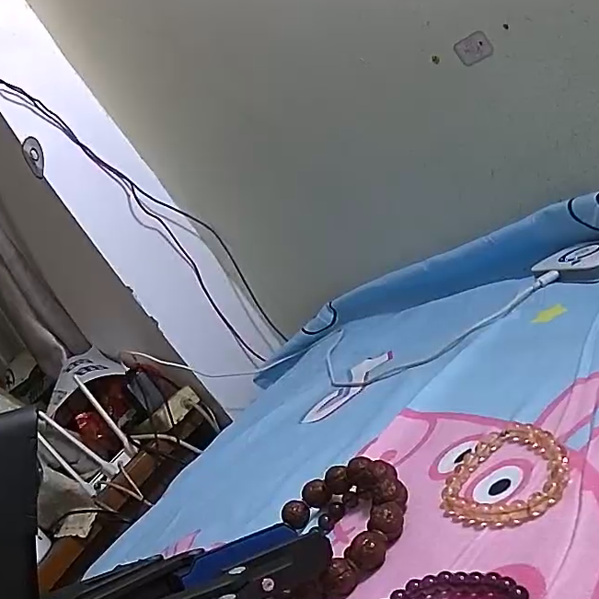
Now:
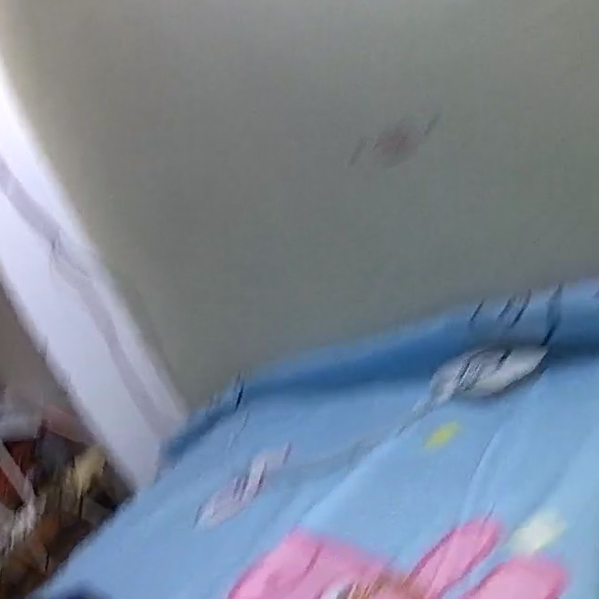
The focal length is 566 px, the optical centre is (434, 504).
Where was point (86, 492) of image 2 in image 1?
[181, 424]
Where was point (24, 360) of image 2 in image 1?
[109, 307]
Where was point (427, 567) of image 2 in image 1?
[550, 417]
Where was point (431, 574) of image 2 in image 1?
[555, 422]
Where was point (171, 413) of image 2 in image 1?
[264, 342]
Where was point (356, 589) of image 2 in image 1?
[477, 446]
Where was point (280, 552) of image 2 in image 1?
[392, 431]
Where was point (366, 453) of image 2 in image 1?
[472, 338]
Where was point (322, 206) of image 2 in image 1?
[404, 116]
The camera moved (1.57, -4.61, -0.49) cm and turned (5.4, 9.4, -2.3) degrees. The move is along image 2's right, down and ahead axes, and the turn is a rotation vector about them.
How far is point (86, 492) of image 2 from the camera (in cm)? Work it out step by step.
Same point in image 1: (181, 424)
Lens distortion: too large to triangulate
Depth by eye ≈ 73.5 cm
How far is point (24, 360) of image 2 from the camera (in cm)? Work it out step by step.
Same point in image 1: (109, 307)
Lens distortion: too large to triangulate
Depth by eye ≈ 71.2 cm
